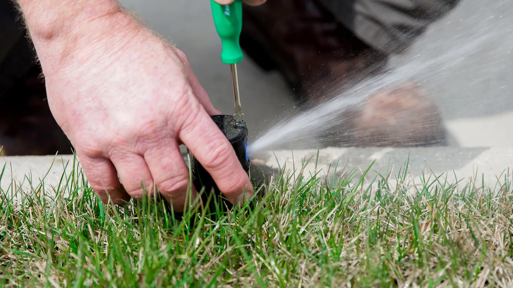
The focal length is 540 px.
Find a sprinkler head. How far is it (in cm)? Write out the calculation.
Position in the image: (240, 151)
Edges: (205, 202), (236, 122)
Span in the image = sqrt((236 - 205)^2 + (202 - 122)^2) = 86 px
True span: about 6.5 cm
Depth = focal length * true span / span in the image = 540 * 6.5 / 86 = 40.8 cm
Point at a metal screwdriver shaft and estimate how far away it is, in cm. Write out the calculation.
Position in the image: (236, 95)
Edges: (233, 64), (239, 122)
Span in the image = sqrt((239 - 233)^2 + (122 - 64)^2) = 58 px
True span: about 4.6 cm
Depth = focal length * true span / span in the image = 540 * 4.6 / 58 = 42.8 cm
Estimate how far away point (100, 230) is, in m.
0.404
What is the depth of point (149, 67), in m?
0.390
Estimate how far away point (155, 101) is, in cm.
37.8
